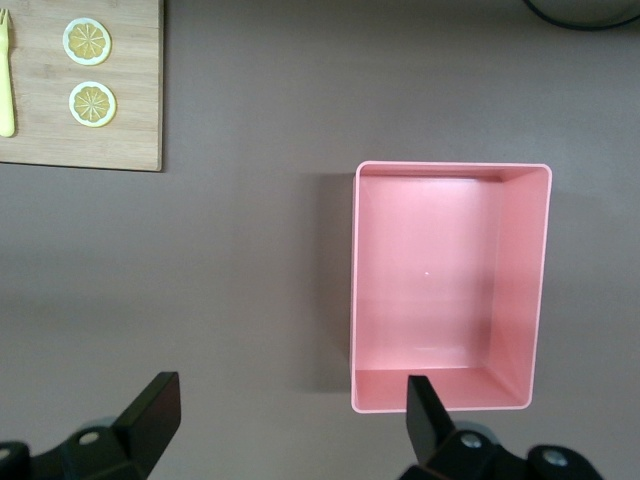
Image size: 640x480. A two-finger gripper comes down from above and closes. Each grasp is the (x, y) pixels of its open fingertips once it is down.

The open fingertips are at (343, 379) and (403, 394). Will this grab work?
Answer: Yes

